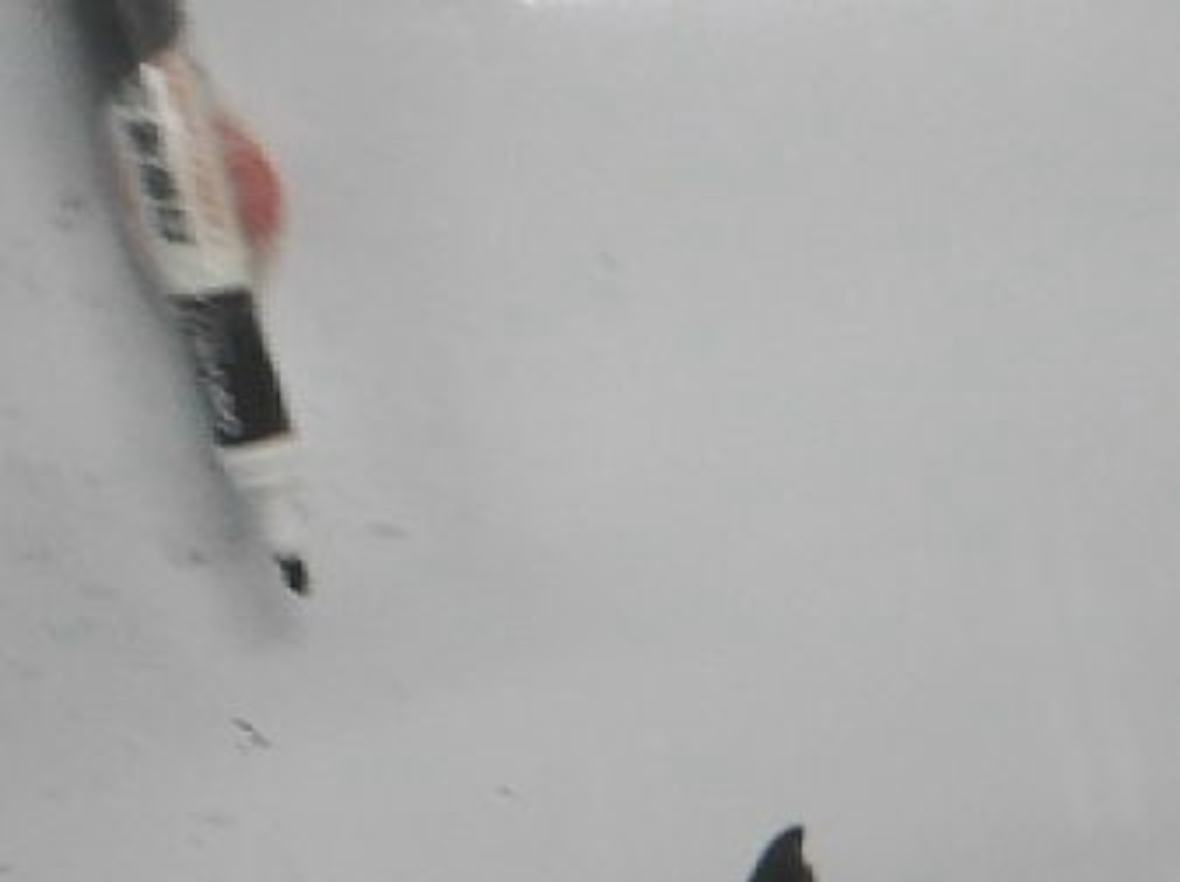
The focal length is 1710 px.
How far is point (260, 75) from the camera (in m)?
0.324
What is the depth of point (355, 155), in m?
0.331
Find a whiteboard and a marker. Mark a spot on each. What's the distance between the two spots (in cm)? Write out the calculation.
Whiteboard: pixel (1167, 432), depth: about 37.5 cm
Marker: pixel (162, 117), depth: about 30.1 cm
Gap in the image plane: about 19.9 cm
Depth gap = 37.5 - 30.1 = 7.4 cm
Straight-line distance = sqrt(gap in the image plane^2 + depth gap^2) = sqrt(19.9^2 + 7.4^2) = 21.2 cm
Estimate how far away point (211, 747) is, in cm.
36.4
